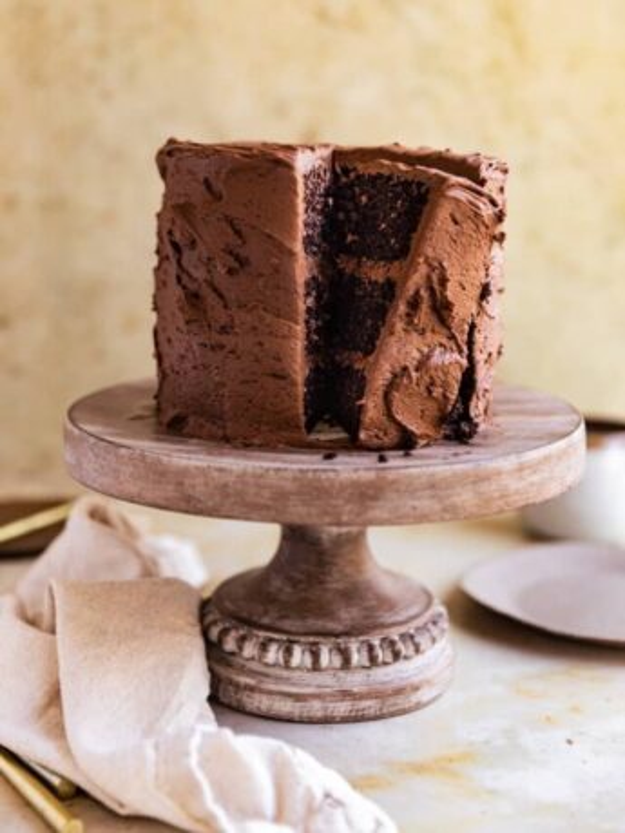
Query: Would you say point (x=212, y=620) sits under 60 cm away from the camera?
Result: No
Query: Tell me how far into the scene the cake stand top plate @ (x=316, y=482) sits, measured from the camera. Report lengths in centimetres. No need to be exact. Use a full sentence.
Result: The cake stand top plate @ (x=316, y=482) lies at roughly 102 cm from the camera.
Query: is the wooden cake stand closer than 70 cm to the camera
Result: No
